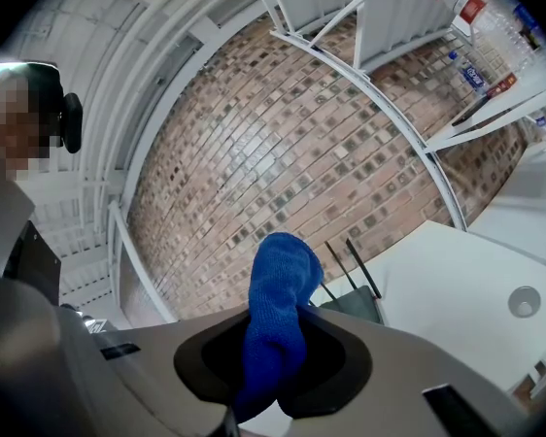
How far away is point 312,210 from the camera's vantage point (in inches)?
25.06

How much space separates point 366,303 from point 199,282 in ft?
3.644

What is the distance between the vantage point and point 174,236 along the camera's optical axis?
1050 mm

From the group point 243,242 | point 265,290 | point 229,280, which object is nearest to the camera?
point 265,290

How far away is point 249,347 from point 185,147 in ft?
3.811

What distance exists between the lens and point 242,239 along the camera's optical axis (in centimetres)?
79.7

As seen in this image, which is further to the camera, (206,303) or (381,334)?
(206,303)

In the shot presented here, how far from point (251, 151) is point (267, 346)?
77.0 cm

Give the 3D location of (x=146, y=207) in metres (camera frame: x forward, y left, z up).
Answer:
(1.193, 1.246, 0.126)

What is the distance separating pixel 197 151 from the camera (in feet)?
2.767

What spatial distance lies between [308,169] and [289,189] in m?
0.126

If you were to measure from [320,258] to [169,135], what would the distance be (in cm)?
136.7

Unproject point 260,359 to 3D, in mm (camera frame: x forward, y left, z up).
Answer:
(60, 7, -77)

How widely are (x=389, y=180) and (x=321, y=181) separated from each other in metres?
0.289

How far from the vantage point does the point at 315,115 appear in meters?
0.572

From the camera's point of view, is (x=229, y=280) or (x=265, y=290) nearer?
(x=265, y=290)

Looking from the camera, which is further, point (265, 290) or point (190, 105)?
point (190, 105)

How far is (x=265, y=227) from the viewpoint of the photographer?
2.407 feet

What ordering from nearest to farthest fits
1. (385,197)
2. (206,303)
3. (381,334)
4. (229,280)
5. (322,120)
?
(381,334), (385,197), (322,120), (229,280), (206,303)

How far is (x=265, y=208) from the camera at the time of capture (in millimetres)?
719

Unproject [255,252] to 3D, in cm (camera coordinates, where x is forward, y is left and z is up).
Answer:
(77.5, 9.3, -18.1)

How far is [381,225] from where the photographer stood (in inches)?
20.98

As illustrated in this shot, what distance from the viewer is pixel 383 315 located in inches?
11.13
